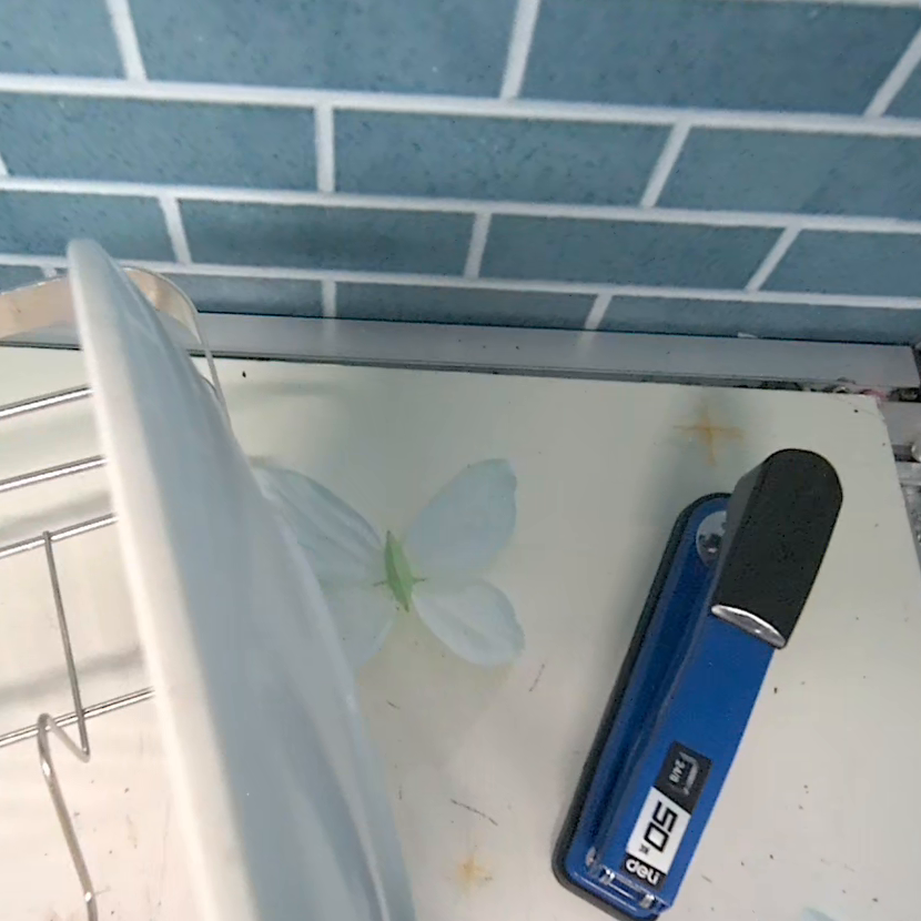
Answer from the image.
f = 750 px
To bring the blue stapler to the middle of the view, should the image content be dragged right or left?
left

Is the blue stapler closer to the image's left edge than to its right edge?
no

